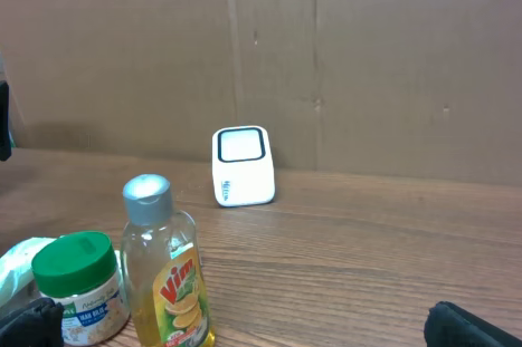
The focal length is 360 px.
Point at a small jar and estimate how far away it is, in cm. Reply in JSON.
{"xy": [74, 264], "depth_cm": 29.9}
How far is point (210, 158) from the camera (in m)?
0.73
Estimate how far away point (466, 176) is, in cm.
55.7
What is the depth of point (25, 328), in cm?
7.9
